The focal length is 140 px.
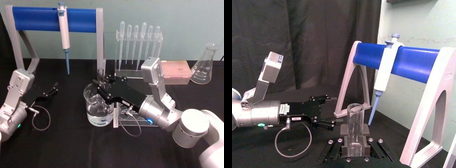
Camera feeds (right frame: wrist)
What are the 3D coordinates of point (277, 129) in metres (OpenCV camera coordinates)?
(-0.214, 0.146, 0.440)

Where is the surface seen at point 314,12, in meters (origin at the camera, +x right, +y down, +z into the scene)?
(-0.146, -0.358, 0.682)

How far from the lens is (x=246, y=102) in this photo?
0.275 metres

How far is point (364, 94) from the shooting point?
1.922 feet

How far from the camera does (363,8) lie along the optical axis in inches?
29.92

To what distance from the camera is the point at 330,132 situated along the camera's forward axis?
1.445 ft

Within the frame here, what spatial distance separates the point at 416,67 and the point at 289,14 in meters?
0.592

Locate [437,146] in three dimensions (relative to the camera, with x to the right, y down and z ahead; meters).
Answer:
(0.253, 0.169, 0.369)

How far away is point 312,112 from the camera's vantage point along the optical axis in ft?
1.116

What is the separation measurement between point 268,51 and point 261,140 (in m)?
0.409

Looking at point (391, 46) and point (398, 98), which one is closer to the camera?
point (391, 46)

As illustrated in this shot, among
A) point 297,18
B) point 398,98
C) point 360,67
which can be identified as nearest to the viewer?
point 360,67

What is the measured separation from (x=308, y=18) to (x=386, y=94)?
25.46 inches

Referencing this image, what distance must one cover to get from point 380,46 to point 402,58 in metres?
0.082

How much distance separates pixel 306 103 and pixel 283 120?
6.7cm

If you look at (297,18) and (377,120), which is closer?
(377,120)

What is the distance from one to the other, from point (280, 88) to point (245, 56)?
0.711 feet

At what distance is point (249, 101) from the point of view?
0.276m

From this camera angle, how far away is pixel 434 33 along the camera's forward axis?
2.012 feet

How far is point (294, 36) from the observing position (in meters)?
0.671

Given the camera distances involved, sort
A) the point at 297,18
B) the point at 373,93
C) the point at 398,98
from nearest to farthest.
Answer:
the point at 297,18
the point at 398,98
the point at 373,93

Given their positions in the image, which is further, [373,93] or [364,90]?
[373,93]

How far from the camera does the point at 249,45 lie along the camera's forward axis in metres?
0.586
